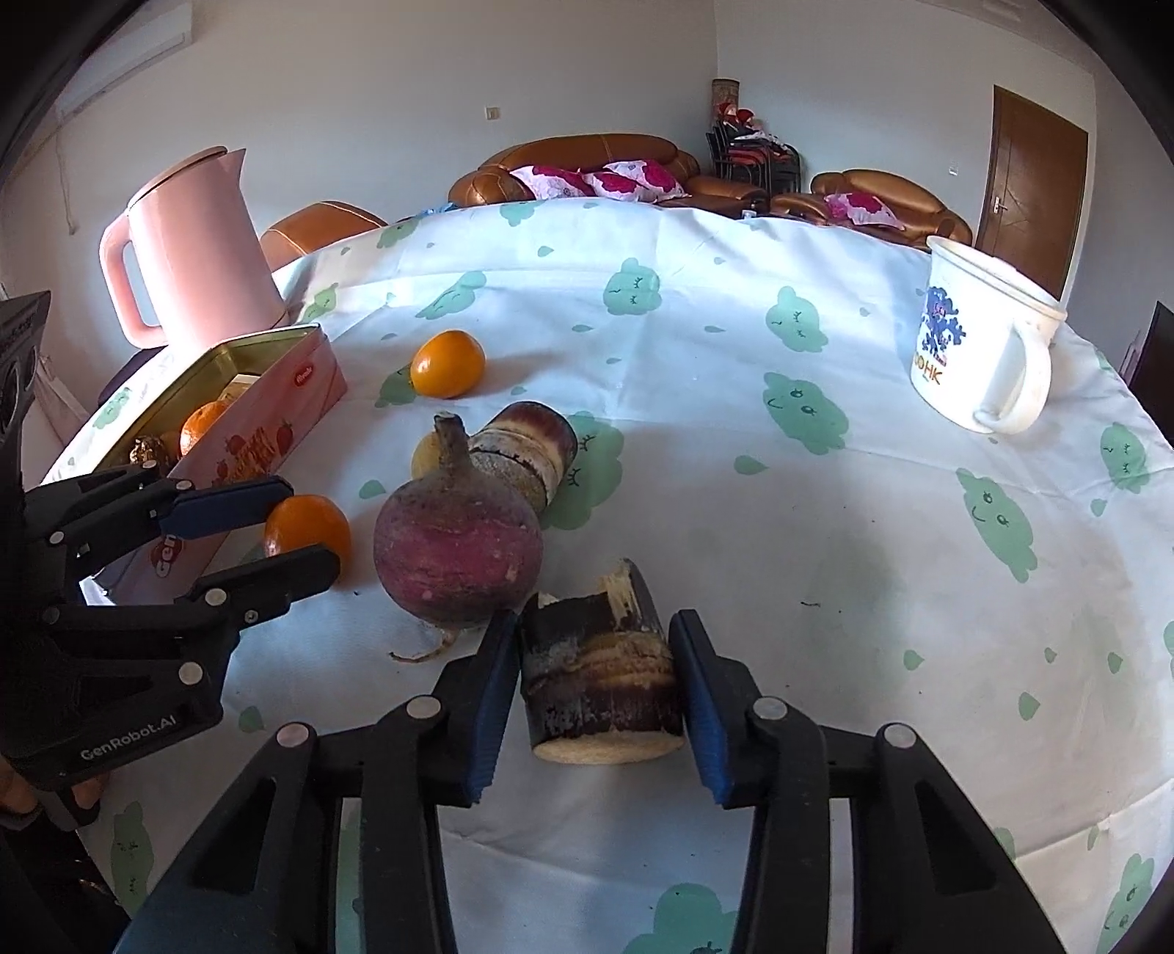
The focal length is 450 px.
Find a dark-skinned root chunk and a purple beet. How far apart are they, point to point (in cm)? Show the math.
Dark-skinned root chunk: pixel (601, 697), depth ≈ 8.7 cm
Purple beet: pixel (458, 538), depth ≈ 11.4 cm
Difference across the image ≈ 4.8 cm
Depth difference = 11.4 − 8.7 = 2.7 cm
Distance = √(difference across the image² + depth difference²) = √(4.8² + 2.7²) = 5.5 cm
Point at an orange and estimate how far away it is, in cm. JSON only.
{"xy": [450, 362], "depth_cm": 21.5}
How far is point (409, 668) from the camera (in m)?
0.129
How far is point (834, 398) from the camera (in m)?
0.214
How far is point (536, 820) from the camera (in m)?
0.097
